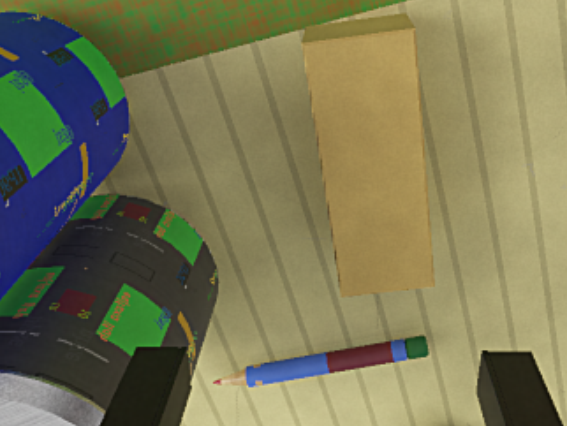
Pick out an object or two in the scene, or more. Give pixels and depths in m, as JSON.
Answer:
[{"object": "pen", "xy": [330, 363], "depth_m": 0.269}, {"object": "can", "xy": [43, 358], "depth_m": 0.162}, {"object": "block", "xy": [372, 152], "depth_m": 0.202}]

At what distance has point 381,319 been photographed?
267 millimetres

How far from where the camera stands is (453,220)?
0.244 metres

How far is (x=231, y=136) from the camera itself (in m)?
0.237

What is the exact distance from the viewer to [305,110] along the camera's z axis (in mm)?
230

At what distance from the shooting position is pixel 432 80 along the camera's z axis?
221mm

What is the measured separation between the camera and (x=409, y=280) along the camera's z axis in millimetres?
221

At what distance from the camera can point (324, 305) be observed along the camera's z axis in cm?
26.6

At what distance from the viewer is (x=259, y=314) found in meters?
0.271
